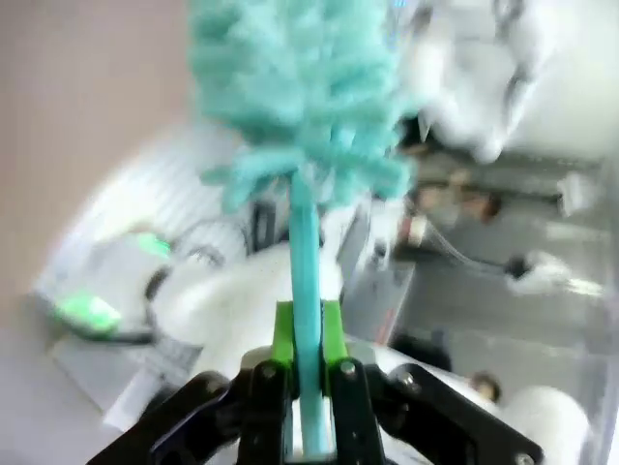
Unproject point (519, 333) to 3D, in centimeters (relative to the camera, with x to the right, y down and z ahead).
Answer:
(156.8, 71.6, 223.9)

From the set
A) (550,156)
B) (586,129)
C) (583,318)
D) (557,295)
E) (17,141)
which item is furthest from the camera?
(550,156)

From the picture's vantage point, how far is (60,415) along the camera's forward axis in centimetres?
50.4

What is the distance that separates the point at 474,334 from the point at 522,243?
99.3 centimetres

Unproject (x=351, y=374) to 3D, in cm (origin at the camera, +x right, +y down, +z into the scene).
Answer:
(1.3, 4.3, 10.5)

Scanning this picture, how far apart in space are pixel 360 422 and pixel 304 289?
0.051 metres

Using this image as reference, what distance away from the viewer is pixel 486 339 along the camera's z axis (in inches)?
91.18

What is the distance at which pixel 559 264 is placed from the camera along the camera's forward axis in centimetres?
121.2

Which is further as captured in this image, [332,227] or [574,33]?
[574,33]

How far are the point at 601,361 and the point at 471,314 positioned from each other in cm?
114.9

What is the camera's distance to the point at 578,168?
3046mm

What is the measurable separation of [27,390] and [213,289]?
1.475 feet

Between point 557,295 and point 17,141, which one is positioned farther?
point 557,295

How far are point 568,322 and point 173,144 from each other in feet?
9.252

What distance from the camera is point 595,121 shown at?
2.712 metres

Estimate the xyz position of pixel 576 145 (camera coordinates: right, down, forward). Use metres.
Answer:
(3.017, -1.037, 3.067)

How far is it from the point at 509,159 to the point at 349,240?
10.619ft

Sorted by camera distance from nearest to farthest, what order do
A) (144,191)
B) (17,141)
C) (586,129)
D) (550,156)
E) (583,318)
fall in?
1. (17,141)
2. (144,191)
3. (583,318)
4. (586,129)
5. (550,156)

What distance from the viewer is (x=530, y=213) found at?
9.470 feet

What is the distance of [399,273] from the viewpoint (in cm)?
114.0

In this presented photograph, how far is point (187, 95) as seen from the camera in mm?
479

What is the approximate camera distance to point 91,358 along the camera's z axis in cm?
50.3
